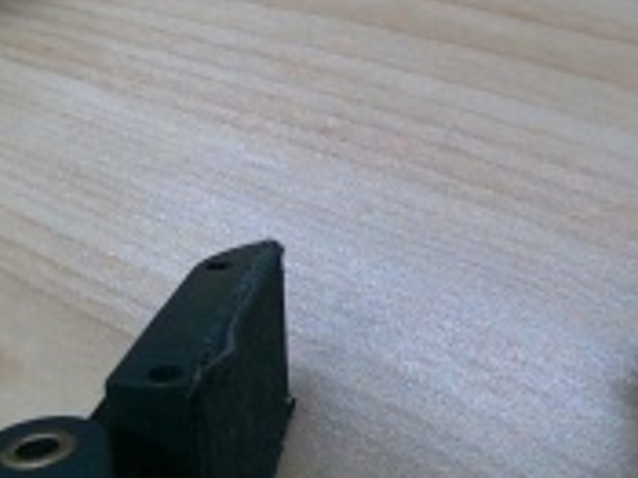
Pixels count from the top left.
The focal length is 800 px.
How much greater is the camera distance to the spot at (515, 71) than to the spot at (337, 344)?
About 2.4 cm
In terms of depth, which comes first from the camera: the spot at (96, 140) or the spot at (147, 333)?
The spot at (147, 333)
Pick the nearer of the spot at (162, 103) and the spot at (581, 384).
The spot at (581, 384)
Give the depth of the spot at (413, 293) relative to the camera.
About 11.4 cm
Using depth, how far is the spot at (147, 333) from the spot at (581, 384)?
About 6.0 cm
